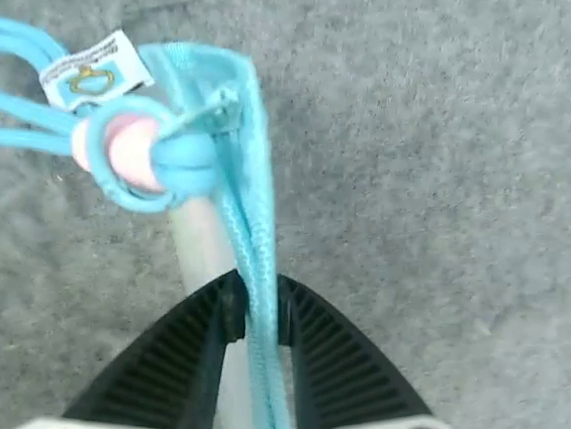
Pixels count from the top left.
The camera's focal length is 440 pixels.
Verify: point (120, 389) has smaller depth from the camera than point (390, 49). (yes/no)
Yes
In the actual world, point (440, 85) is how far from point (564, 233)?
12.8 cm
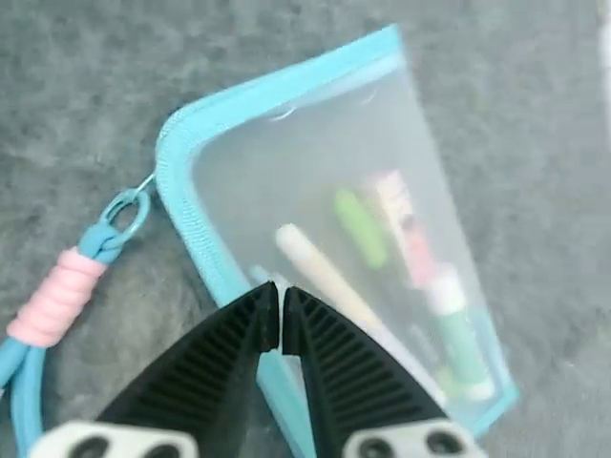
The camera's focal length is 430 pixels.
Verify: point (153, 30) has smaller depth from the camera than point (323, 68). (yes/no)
Yes
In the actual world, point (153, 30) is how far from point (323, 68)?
7.0 cm
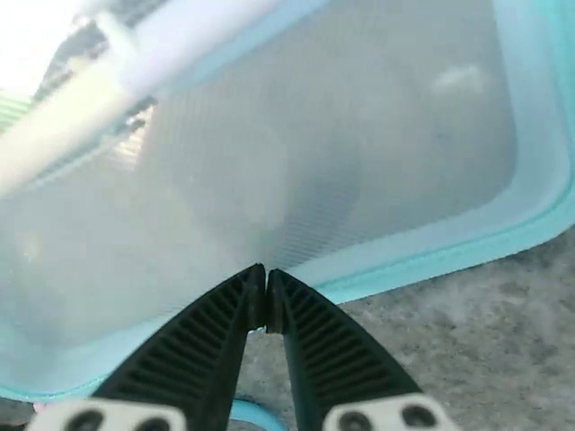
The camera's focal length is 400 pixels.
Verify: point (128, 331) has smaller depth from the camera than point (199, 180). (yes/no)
No
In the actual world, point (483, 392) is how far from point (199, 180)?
13.5 cm
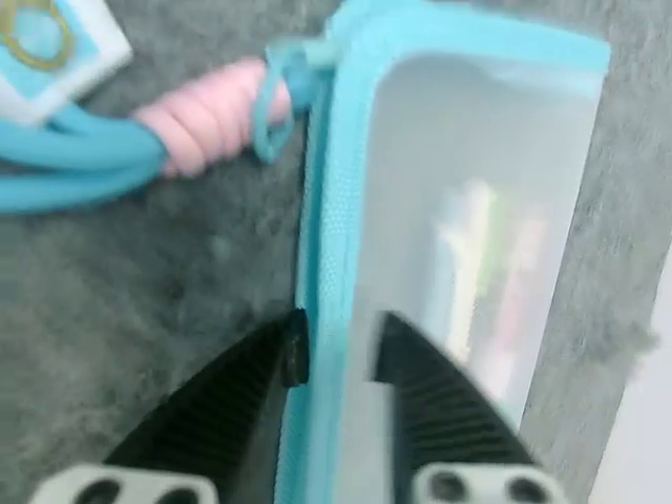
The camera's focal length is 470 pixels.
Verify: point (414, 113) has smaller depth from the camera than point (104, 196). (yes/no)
No
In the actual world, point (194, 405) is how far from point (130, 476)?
2.0 cm
